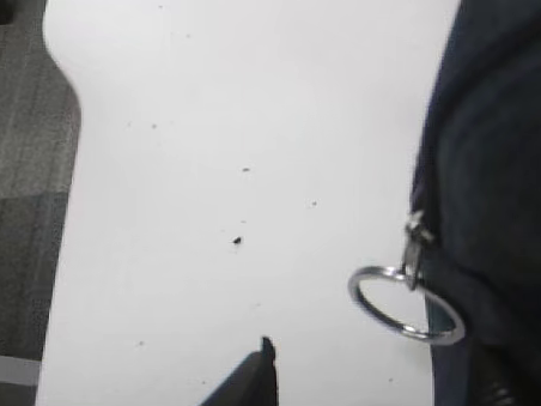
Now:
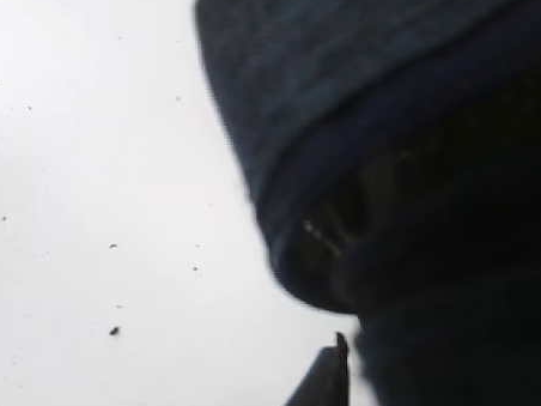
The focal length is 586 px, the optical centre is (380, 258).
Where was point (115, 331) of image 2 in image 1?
[238, 240]
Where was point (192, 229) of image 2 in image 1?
[316, 169]
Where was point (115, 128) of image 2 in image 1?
[261, 70]
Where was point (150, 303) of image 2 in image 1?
[271, 224]
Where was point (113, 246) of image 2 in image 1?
[245, 169]
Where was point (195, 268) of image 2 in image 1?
[314, 203]
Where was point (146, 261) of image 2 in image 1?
[272, 188]
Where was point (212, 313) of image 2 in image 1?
[324, 243]
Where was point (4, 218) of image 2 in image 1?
[154, 127]
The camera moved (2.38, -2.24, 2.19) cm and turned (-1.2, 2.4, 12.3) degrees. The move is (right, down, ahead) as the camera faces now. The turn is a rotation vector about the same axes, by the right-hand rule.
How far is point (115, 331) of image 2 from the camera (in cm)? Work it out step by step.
In image 1: (238, 240)
Lens distortion: small
With the camera's turn undone = (238, 240) rotated by (1.2, -2.4, -12.3) degrees = (210, 261)
Shift in x = 210 − 115 = 95 px
Pixels from centre = 210 − 380 = -170 px
Depth = (focal length × move right − pixels from centre × move ahead) / shift = (586 × 2.38 − (-170) × 2.19) / 95 = (1394.68 − (-372.3)) / 95 = 1766.98 / 95 = 18.6 cm
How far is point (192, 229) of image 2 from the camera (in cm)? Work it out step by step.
In image 1: (316, 169)
Lens distortion: small
With the camera's turn undone = (316, 169) rotated by (1.2, -2.4, -12.3) degrees = (272, 174)
Shift in x = 272 − 192 = 80 px
Pixels from centre = 272 − 380 = -108 px
Depth = (focal length × move right − pixels from centre × move ahead) / shift = (586 × 2.38 − (-108) × 2.19) / 80 = (1394.68 − (-236.52)) / 80 = 1631.2 / 80 = 20.4 cm
